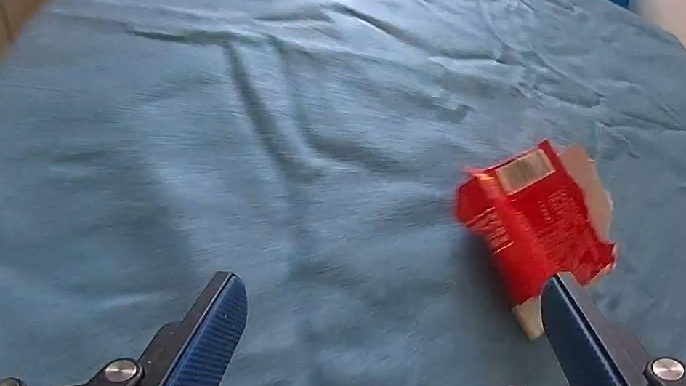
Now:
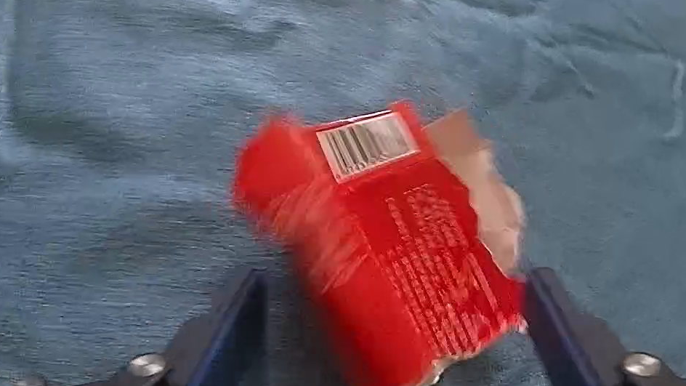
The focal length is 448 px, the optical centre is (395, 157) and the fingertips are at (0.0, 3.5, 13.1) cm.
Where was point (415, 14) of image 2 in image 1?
[533, 104]
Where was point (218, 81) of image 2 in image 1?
[439, 135]
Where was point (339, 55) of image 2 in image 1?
[498, 127]
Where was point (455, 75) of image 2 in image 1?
[559, 141]
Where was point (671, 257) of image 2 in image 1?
out of view
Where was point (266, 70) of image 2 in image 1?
[462, 132]
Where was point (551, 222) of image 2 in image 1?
[616, 228]
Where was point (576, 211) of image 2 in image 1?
[630, 224]
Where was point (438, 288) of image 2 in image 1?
[569, 248]
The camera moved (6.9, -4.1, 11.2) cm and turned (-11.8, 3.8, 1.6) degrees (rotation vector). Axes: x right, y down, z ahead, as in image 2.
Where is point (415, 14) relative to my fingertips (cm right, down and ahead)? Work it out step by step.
Match in image 1: (533, 104)
Lens distortion: too large to triangulate
Estimated depth ≈ 19.3 cm
Right of the camera ≈ 0.9 cm
Down from the camera ≈ -6.4 cm
Offset = (right, down, depth) - fingertips = (0.9, -6.4, 19.3) - (0.0, 3.5, 13.1) = (0.9, -9.9, 6.2) cm
Would closing now pinch that exact spot? no
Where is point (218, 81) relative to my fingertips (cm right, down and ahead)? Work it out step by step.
Match in image 1: (439, 135)
Lens distortion: small
Corrected for the turn = (439, 135) rotated by (11.8, -3.8, -1.6) degrees = (408, 40)
Disparity in x = 408 - 218 = 190 px
Pixels from centre = 408 - 395 = 13 px
Depth = (focal length · move right - pixels from centre · move ahead) / disparity = (448 · 6.9 - 13 · 11.2) / 190 = (3091.2 - 145.6) / 190 = 2945.6 / 190 = 15.5 cm
Right of the camera ≈ -6.5 cm
Down from the camera ≈ -2.8 cm
Offset = (right, down, depth) - fingertips = (-6.5, -2.8, 15.5) - (0.0, 3.5, 13.1) = (-6.5, -6.3, 2.4) cm
Would closing now pinch that exact spot? no
